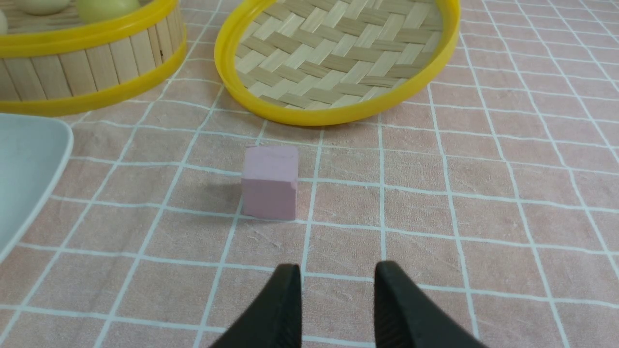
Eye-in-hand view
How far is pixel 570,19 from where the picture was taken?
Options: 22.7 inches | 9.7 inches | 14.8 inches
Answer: 22.7 inches
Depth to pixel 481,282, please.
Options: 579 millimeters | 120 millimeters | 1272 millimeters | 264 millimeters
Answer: 264 millimeters
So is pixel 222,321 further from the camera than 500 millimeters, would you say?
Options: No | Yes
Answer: No
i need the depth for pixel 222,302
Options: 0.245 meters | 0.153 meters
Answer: 0.245 meters
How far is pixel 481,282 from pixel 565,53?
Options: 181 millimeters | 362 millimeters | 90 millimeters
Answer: 362 millimeters
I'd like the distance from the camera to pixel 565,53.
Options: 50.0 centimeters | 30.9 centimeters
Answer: 50.0 centimeters
